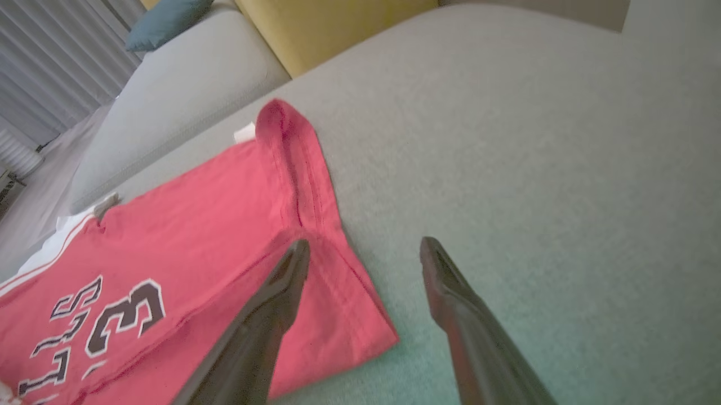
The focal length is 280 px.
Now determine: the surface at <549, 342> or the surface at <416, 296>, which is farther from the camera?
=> the surface at <416, 296>
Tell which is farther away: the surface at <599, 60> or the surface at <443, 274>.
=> the surface at <599, 60>
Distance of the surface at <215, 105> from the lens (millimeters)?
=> 548 mm
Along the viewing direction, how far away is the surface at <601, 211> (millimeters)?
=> 148 mm
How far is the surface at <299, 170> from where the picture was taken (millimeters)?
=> 231 mm
